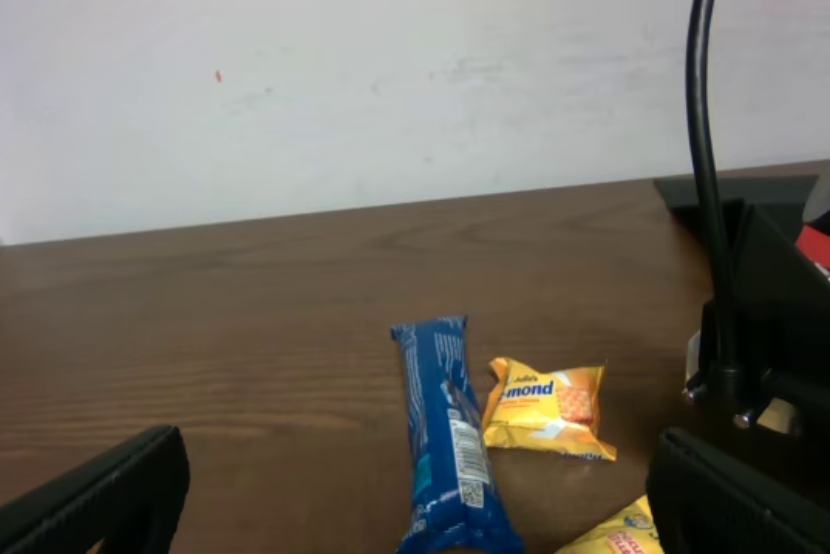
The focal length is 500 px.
If the small yellow almond packet at (541, 409) were pushed directly toward the centre of the photo, which way would it move in the image, right or left?
a: right
b: left
Answer: b
After a quarter turn to the left, which edge would the yellow bag at (628, 530) be closer to, the top or bottom?
a: top
b: bottom
Answer: a
